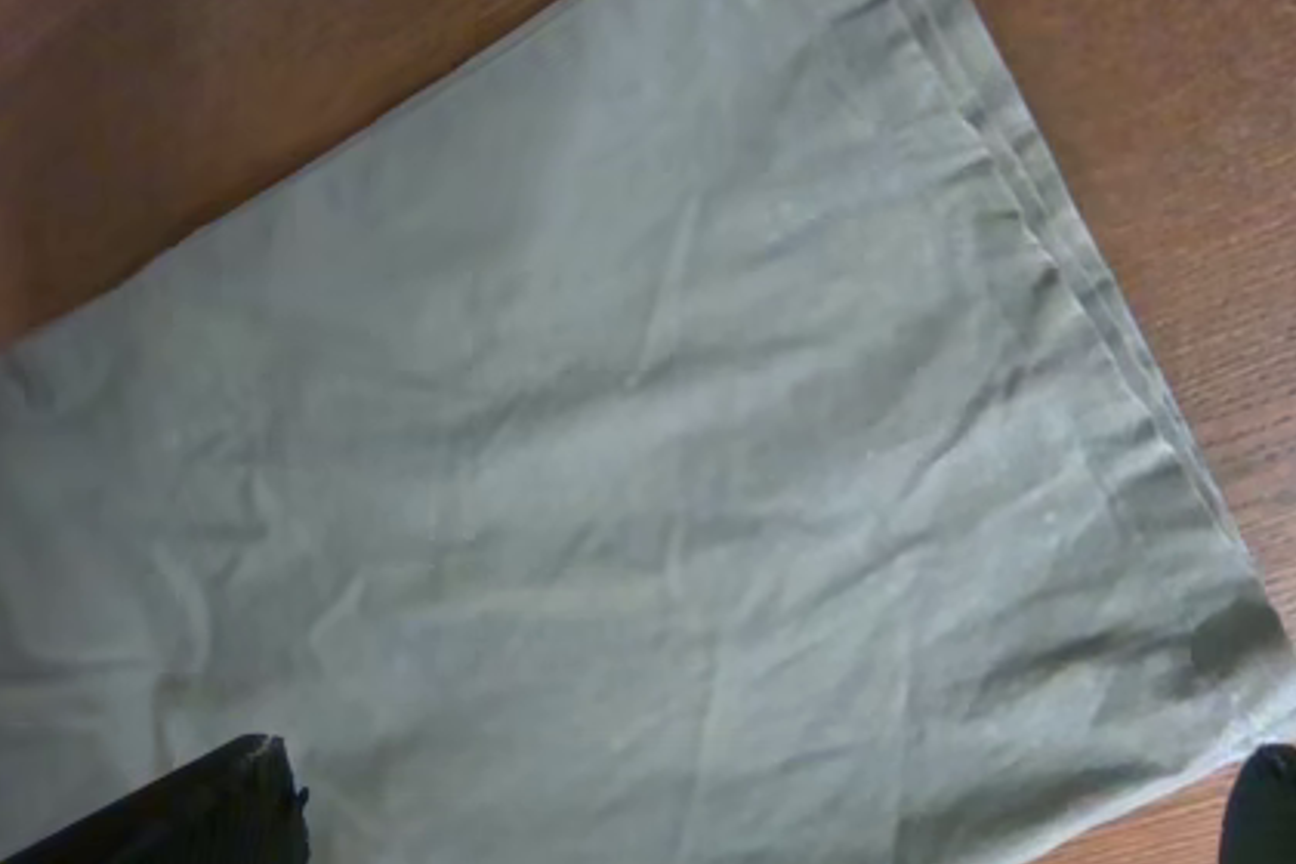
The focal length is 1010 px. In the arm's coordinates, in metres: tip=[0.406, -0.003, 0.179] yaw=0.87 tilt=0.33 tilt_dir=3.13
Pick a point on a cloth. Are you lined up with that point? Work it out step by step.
Cloth: at (609, 476)
Spot straight below the gripper: (912, 438)
Error right in the picture: about -0.088 m
Error up in the picture: about -0.015 m
Picture right, in the arm's axes = (cos(yaw), sin(yaw)) = (cos(0.87), sin(0.87)) = (0.645, 0.764)
Picture up, in the arm's axes = (-sin(yaw), cos(yaw)) = (-0.764, 0.645)
Move = error right * picture right + error up * picture up = -0.088 * (0.645, 0.764) + (-0.015) * (-0.764, 0.645) = (-0.045, -0.077) m
Goal = tip + move = (0.406, -0.003) + (-0.045, -0.077) = (0.361, -0.080) m
Distance to move = sqrt((-0.045)^2 + (-0.077)^2) = 0.089 m
Lined up (within 0.02 m)? 0.089 >= 0.02, so no
